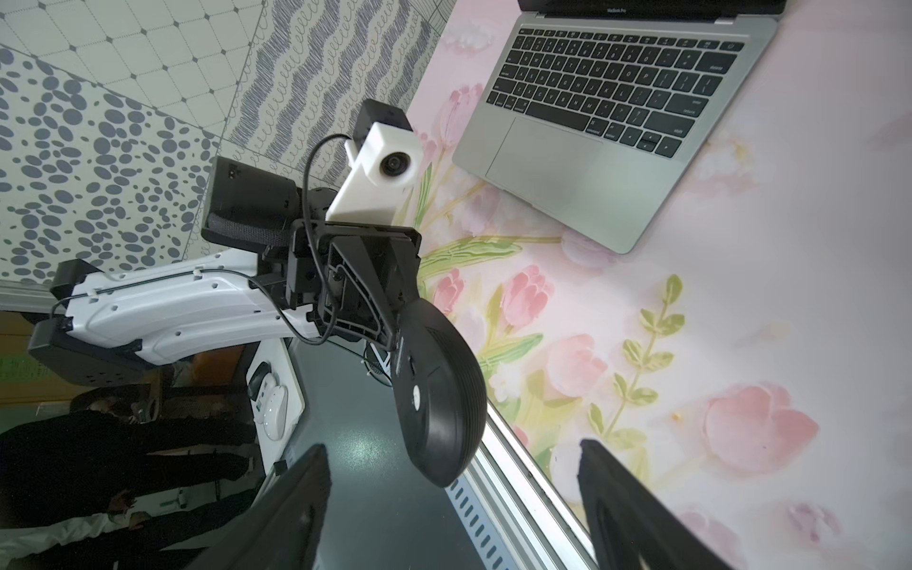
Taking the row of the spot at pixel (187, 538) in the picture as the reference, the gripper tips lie above it.
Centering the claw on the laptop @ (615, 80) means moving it 17.6 cm right and 11.3 cm up.
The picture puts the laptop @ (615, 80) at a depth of 34.9 cm.
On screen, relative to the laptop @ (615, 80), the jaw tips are lower.
